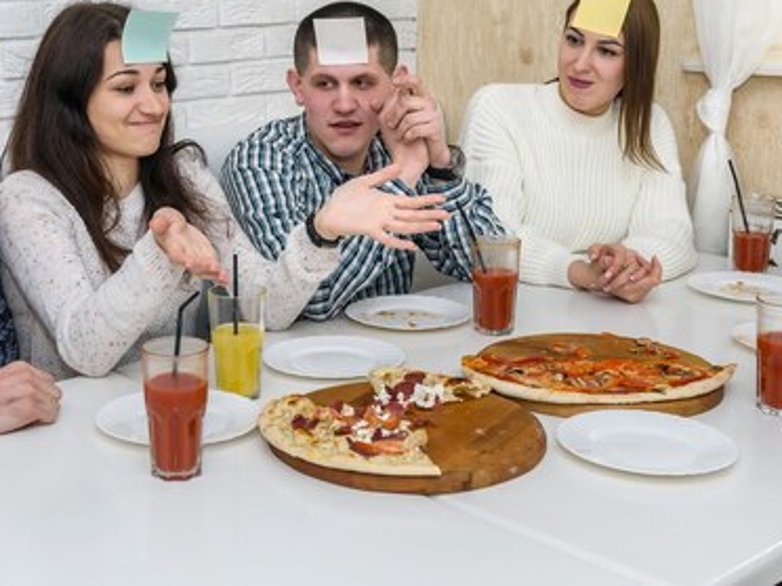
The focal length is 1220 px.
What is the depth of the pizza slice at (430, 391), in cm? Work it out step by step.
Endpoints: (369, 381), (491, 391)
True size ≈ 16.1 cm
Apparent size = √((491 − 369)² + (391 − 381)²) = 122 px
Distance = focal length × true size ÷ apparent size = 1220 × 16.1 ÷ 122 = 161.0 cm
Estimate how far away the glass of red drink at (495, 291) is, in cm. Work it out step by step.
Endpoints: (497, 235), (493, 335)
True size ≈ 16.1 cm
Apparent size = √((497 − 493)² + (335 − 235)²) = 100 px
Distance = focal length × true size ÷ apparent size = 1220 × 16.1 ÷ 100 = 196.4 cm
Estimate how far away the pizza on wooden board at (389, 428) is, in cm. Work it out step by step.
Endpoints: (258, 428), (490, 389)
True size ≈ 28.5 cm
Apparent size = √((490 − 258)² + (428 − 389)²) = 235 px
Distance = focal length × true size ÷ apparent size = 1220 × 28.5 ÷ 235 = 148.0 cm
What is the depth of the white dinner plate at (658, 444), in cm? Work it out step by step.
Endpoints: (554, 431), (738, 456)
True size ≈ 22.6 cm
Apparent size = √((738 − 554)² + (456 − 431)²) = 186 px
Distance = focal length × true size ÷ apparent size = 1220 × 22.6 ÷ 186 = 148.2 cm
